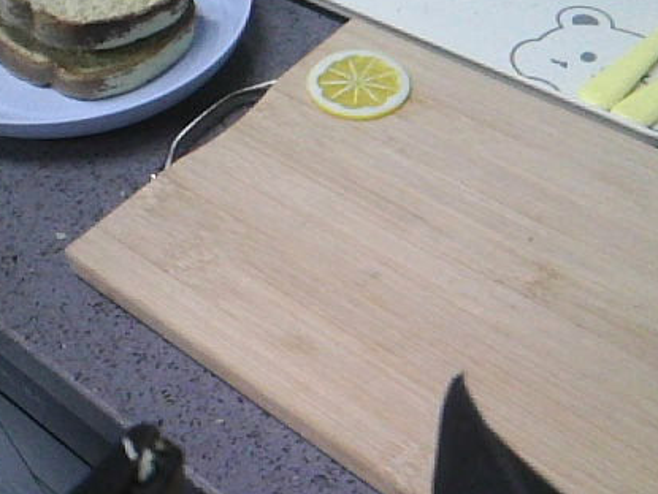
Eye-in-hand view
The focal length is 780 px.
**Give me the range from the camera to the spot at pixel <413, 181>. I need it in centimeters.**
The depth is 39.9 cm.

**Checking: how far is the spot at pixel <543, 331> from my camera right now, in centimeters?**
It's roughly 34.2 cm from the lens.

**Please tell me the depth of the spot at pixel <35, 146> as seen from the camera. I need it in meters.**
About 0.431 m.

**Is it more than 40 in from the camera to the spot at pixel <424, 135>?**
No

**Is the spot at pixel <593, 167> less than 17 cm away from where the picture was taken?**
No

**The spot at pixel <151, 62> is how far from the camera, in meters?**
Its depth is about 0.451 m.

